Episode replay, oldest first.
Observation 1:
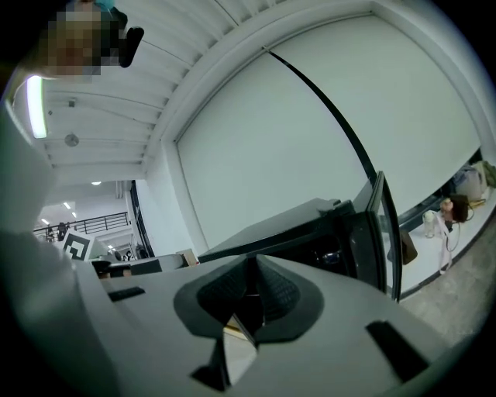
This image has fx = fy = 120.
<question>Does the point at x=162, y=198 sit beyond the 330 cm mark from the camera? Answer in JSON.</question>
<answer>{"estimate": false}</answer>
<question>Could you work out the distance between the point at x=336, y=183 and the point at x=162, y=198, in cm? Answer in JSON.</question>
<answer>{"estimate_cm": 220.5}</answer>
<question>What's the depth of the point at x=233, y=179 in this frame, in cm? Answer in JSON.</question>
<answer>{"estimate_cm": 111.3}</answer>
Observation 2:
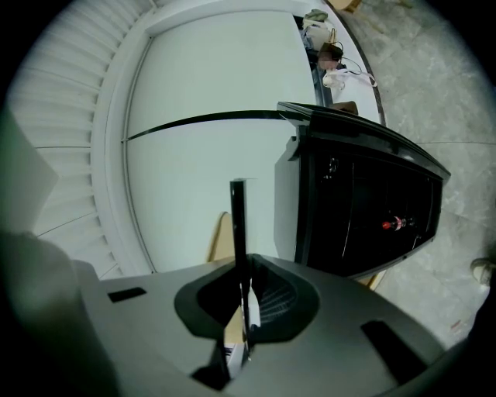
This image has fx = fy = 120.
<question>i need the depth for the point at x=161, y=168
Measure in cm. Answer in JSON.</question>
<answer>{"estimate_cm": 92.5}</answer>
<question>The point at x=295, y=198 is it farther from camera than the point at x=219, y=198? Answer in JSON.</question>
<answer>{"estimate": false}</answer>
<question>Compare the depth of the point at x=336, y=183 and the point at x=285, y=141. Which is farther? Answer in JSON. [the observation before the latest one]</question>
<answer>{"estimate": "point at x=285, y=141"}</answer>
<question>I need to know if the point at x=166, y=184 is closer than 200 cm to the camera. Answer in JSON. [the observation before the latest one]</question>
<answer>{"estimate": true}</answer>
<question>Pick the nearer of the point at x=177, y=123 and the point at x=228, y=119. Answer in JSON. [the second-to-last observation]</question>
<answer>{"estimate": "point at x=228, y=119"}</answer>
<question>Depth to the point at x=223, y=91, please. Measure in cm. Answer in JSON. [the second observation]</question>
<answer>{"estimate_cm": 75.4}</answer>
